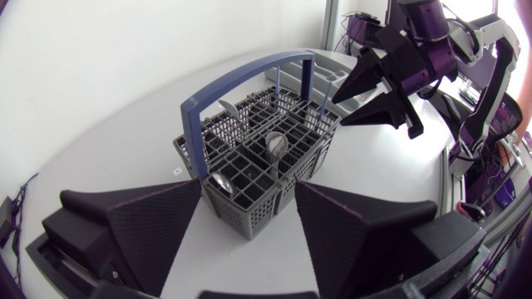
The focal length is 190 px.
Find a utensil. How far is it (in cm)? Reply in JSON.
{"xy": [224, 182], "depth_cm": 19.1}
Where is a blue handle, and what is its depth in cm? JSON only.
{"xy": [211, 92], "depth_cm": 15.5}
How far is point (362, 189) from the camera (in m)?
0.315
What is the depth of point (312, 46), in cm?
127.2
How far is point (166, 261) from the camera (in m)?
0.062
